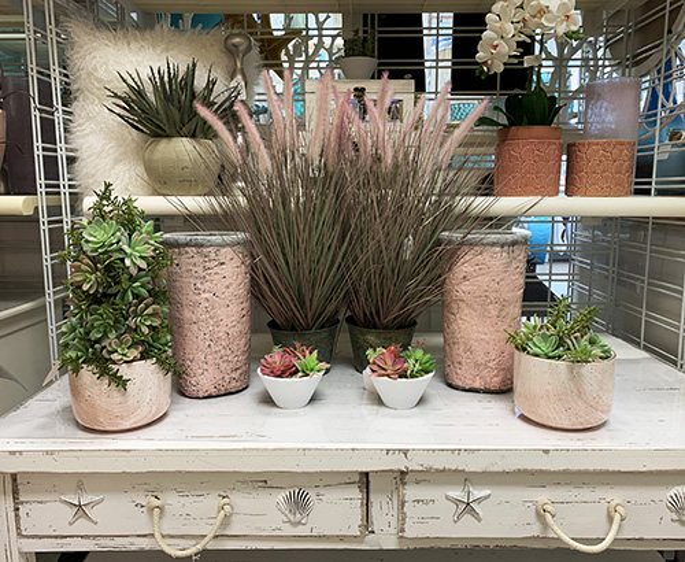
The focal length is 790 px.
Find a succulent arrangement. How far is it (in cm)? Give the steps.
Location: (115, 291)
Endpoints: (110, 184), (115, 384)
Apparent size = sqrt((115 - 110)^2 + (384 - 184)^2) = 200 px
Physical size ≈ 27.4 cm
Distance from the camera = focal length * physical size / apparent size = 790 * 27.4 / 200 = 108.2 cm
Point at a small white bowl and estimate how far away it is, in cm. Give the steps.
Location: (291, 389)
Endpoints: (266, 388), (315, 389)
Apparent size = sqrt((315 - 266)^2 + (389 - 388)^2) = 49 px
Physical size ≈ 7.3 cm
Distance from the camera = focal length * physical size / apparent size = 790 * 7.3 / 49 = 117.7 cm
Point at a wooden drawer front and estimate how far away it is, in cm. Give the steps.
Location: (192, 503)
Endpoints: (19, 503), (365, 503)
Apparent size = 365 - 19 = 346 px
Physical size ≈ 47.2 cm
Distance from the camera = focal length * physical size / apparent size = 790 * 47.2 / 346 = 107.8 cm
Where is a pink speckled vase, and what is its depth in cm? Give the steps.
Location: (210, 311)
Endpoints: (206, 233), (214, 395)
Apparent size = sqrt((214 - 206)^2 + (395 - 233)^2) = 162 px
Physical size ≈ 24.3 cm
Distance from the camera = focal length * physical size / apparent size = 790 * 24.3 / 162 = 118.5 cm
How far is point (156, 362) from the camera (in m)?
1.11
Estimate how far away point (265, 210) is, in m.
1.21
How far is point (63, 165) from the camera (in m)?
1.39
